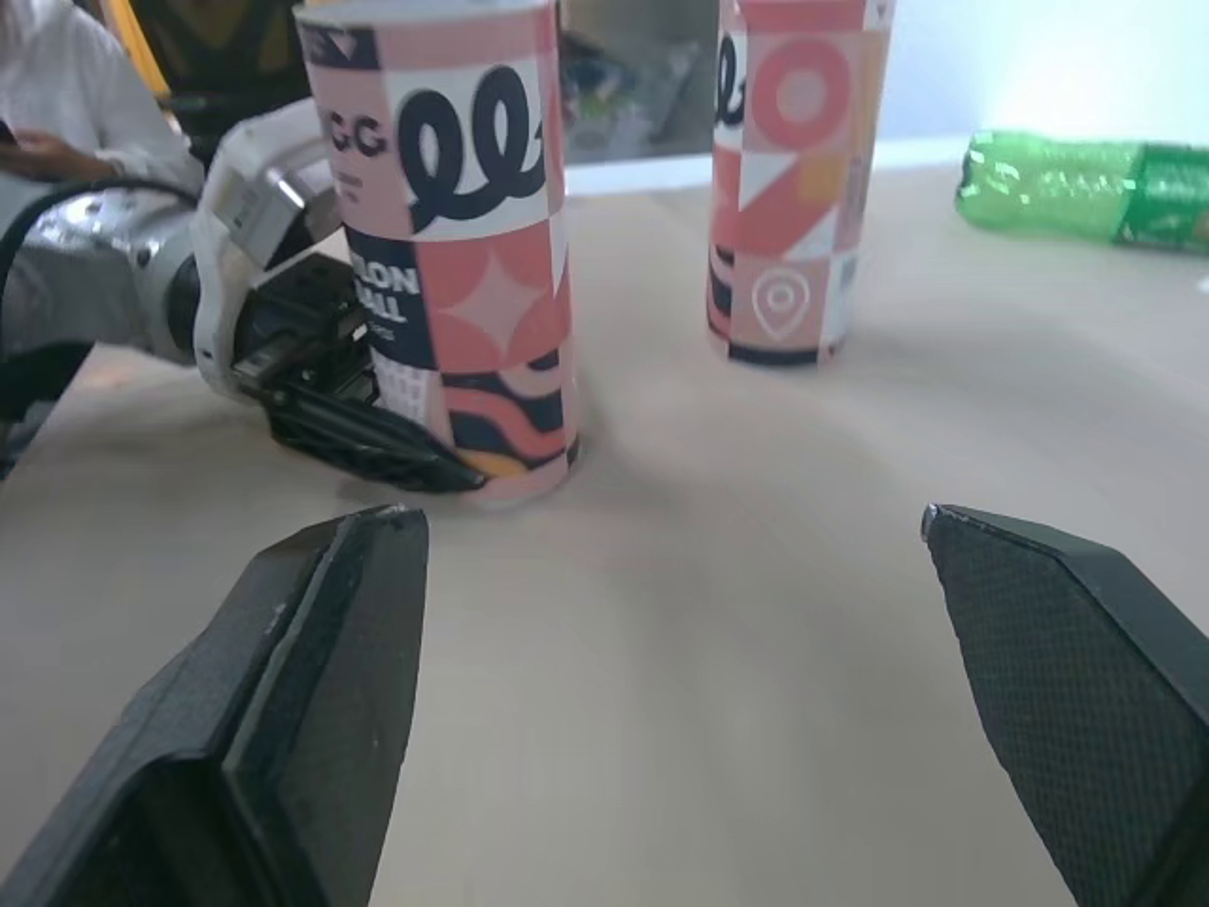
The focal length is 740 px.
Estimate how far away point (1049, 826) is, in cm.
7.5
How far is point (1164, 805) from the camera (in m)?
0.060
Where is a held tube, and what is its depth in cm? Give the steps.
Location: (465, 244)
Edge pixels: (351, 253), (568, 242)
Apparent size = √((568 - 351)² + (253 - 242)²) = 217 px
Real size ≈ 6.4 cm
Depth = focal length × real size / apparent size = 740 × 6.4 / 217 = 21.8 cm
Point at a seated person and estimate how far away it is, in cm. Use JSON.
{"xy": [74, 95], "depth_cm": 127.0}
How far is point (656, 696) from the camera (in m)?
0.192
